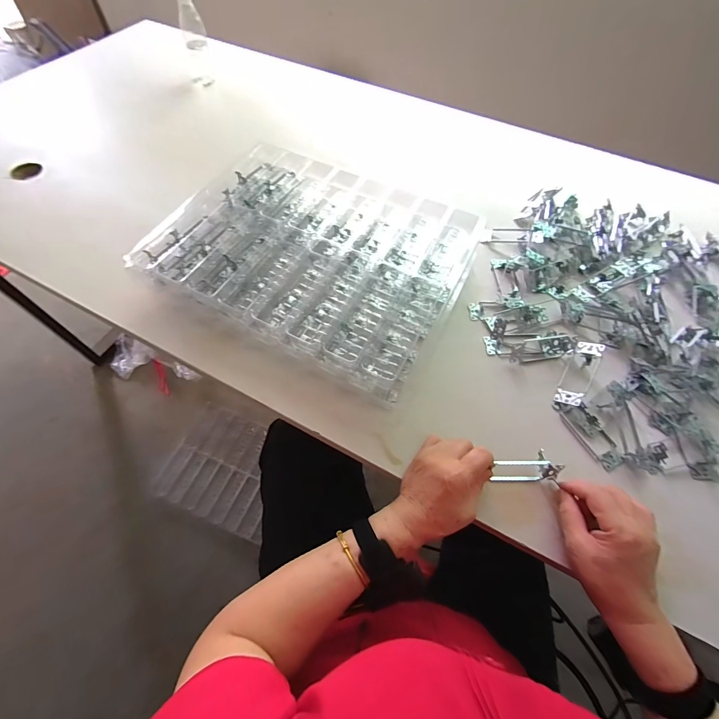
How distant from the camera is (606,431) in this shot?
0.465 m

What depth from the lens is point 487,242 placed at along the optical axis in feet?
2.120

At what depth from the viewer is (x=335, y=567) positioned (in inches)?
14.08

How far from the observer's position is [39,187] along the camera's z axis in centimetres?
70.7

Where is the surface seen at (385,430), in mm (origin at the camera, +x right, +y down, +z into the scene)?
(34, 98, 464)

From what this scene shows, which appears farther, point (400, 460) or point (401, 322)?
point (401, 322)

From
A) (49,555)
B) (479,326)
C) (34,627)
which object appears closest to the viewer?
(479,326)

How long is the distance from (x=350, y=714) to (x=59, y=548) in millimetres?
1109

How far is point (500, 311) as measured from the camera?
0.570 metres

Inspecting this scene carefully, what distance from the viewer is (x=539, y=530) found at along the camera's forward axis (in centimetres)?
41.2

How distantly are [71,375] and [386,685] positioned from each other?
1.553 meters

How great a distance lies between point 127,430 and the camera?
1.168m

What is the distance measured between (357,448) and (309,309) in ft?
0.667

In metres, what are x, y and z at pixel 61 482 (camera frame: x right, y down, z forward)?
(-0.909, 0.377, 1.022)

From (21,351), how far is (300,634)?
4.869 feet

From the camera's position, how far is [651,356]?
526 mm

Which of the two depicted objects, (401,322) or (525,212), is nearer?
(401,322)

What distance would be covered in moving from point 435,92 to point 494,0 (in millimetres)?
374

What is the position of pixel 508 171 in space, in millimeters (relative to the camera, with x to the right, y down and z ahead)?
(337, -423, 806)

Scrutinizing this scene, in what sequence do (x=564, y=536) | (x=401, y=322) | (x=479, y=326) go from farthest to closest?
(x=479, y=326)
(x=401, y=322)
(x=564, y=536)

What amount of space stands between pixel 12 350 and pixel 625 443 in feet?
5.752

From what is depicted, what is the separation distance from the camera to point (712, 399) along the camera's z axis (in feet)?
1.587

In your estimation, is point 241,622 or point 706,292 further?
point 706,292
